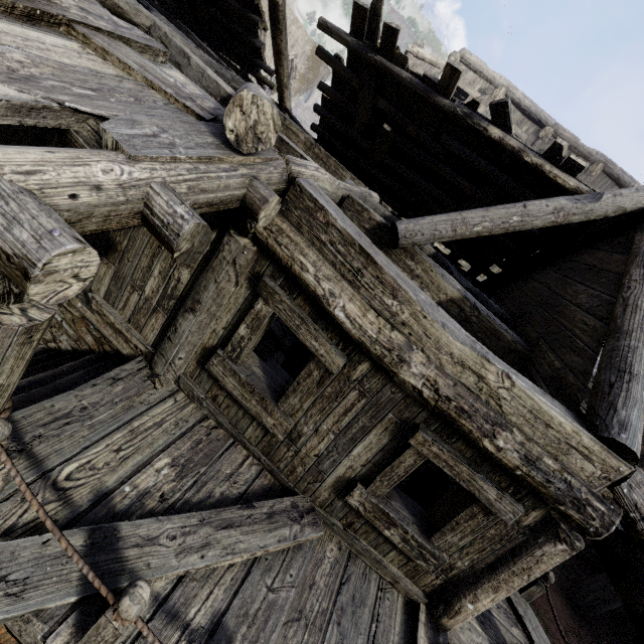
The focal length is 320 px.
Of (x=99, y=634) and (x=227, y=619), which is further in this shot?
(x=227, y=619)

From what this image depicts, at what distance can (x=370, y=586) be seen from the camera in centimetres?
405

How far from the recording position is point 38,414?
3201 mm

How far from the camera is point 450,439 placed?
3.51 metres

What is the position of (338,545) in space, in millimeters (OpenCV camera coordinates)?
(215, 2898, 4168)

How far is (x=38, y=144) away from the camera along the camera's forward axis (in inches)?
159

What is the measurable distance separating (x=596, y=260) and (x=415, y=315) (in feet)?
16.9

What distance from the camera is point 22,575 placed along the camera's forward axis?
2385 mm

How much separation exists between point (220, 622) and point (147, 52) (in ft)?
17.7

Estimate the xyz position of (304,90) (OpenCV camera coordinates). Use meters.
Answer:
(-1.32, -17.36, 24.09)

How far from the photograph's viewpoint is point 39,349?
191 inches

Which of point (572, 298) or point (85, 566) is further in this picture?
point (572, 298)

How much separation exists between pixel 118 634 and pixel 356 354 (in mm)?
2860

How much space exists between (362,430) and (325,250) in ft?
6.96

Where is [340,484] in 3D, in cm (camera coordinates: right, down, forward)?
(23, 205, 405)

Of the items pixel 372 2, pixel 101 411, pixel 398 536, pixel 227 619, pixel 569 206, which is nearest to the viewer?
pixel 227 619

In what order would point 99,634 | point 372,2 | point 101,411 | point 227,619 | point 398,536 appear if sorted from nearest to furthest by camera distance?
1. point 99,634
2. point 227,619
3. point 101,411
4. point 398,536
5. point 372,2

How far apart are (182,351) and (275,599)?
2.90 meters

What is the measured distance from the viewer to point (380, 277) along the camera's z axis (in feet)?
10.7

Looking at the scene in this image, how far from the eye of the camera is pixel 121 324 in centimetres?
433

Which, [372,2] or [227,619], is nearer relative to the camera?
[227,619]

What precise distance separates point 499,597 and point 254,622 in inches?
107

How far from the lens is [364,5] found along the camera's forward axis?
6.59 meters
